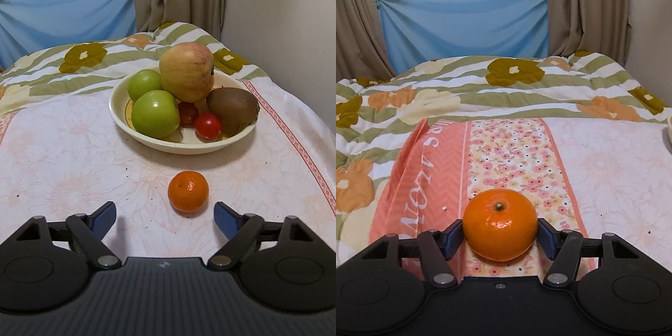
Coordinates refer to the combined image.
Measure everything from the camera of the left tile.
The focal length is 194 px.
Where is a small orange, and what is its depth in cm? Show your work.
Position in the image: (188, 192)
Edge pixels: (167, 192), (209, 192)
Size in the image = 209 − 167 = 42 px
True size ≈ 3.7 cm
Depth = focal length × true size ÷ size in the image = 194 × 3.7 ÷ 42 = 17.1 cm
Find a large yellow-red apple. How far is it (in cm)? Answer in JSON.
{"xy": [186, 72], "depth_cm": 18.2}
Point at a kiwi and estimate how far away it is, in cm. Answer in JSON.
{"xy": [232, 110], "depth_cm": 19.8}
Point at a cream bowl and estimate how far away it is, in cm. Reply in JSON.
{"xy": [161, 144], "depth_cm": 18.6}
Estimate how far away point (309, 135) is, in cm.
23.3
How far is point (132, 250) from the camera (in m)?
0.153
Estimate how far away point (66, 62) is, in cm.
77.5
